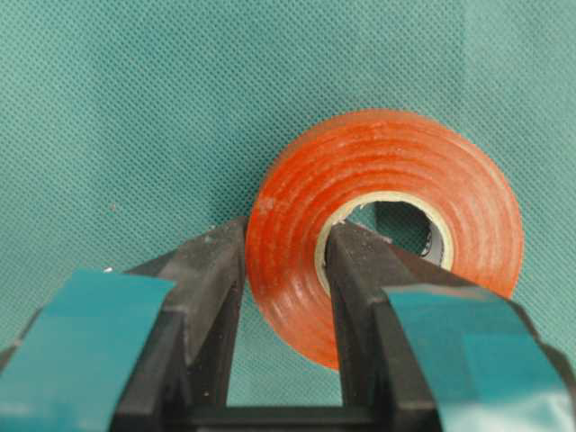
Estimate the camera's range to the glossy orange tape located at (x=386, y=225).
Roughly 17 cm
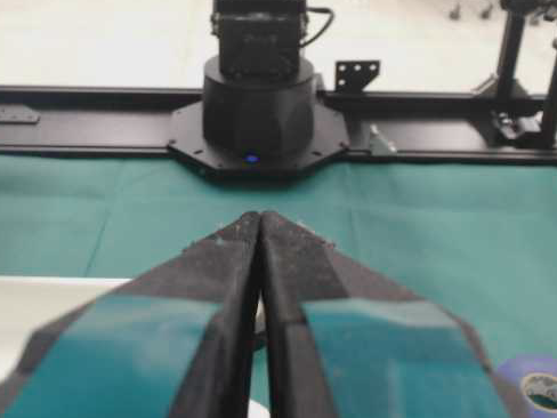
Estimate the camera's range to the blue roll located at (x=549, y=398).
Roughly 47 cm
